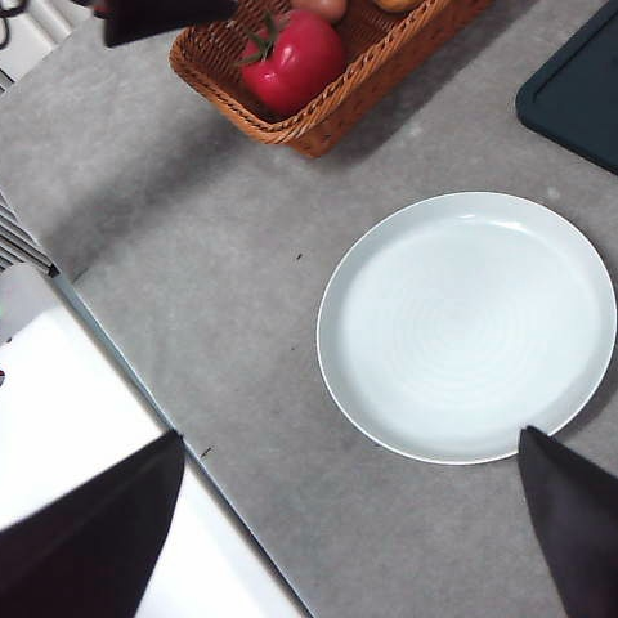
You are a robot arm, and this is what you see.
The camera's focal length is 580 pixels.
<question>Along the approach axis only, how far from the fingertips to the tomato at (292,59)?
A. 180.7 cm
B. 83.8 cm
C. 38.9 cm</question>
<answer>C</answer>
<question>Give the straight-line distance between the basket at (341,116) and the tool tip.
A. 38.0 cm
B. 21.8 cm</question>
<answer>A</answer>
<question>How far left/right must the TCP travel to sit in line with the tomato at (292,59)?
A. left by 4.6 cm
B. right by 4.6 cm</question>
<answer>A</answer>
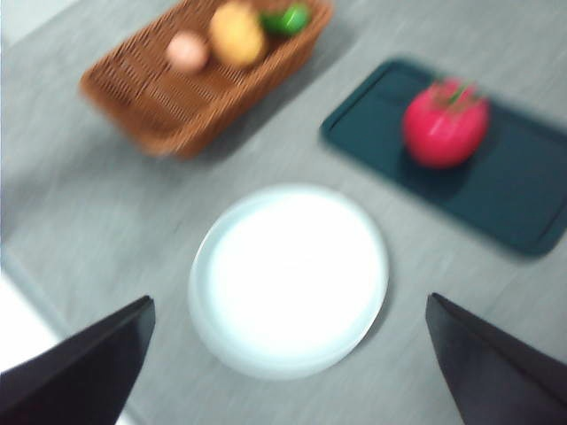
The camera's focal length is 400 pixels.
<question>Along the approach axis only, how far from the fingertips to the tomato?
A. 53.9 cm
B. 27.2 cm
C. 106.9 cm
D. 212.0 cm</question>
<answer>B</answer>
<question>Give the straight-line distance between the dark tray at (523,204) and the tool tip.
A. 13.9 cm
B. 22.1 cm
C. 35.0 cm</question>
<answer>C</answer>
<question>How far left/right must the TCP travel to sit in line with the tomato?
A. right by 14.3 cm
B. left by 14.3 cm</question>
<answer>A</answer>
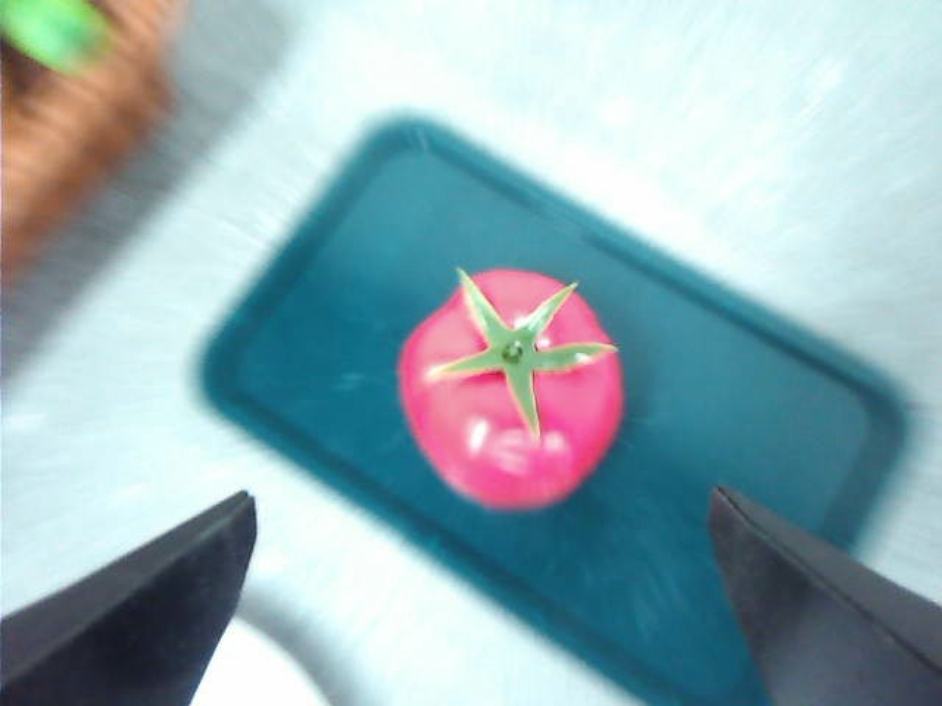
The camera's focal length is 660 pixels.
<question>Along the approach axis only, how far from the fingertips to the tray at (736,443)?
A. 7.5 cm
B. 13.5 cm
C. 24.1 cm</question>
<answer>B</answer>
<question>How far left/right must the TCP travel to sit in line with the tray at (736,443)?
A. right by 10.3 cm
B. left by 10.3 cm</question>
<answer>A</answer>
